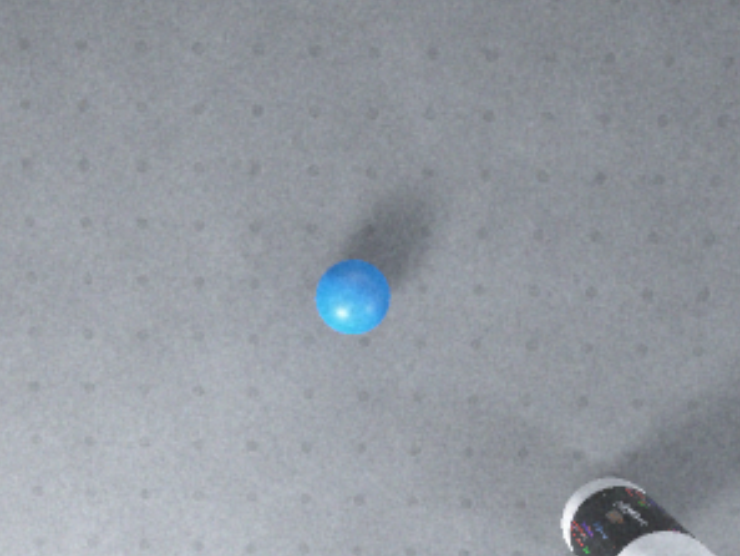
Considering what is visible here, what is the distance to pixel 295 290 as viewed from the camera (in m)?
0.455

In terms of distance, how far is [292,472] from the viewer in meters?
0.465

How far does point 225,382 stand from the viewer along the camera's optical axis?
0.457 metres

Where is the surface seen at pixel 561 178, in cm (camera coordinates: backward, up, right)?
(-45.7, 5.8, 11.1)

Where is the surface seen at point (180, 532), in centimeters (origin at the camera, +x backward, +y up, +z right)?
(-46.5, -16.0, -11.9)

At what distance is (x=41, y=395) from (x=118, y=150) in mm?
156

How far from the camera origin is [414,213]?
0.454 meters

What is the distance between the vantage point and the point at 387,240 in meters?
0.455

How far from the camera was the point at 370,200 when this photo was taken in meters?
0.452

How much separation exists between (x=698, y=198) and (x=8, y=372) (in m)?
0.425

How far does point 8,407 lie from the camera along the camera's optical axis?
17.78 inches

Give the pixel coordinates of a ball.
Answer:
(352, 297)

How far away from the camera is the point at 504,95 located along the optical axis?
1.480 feet
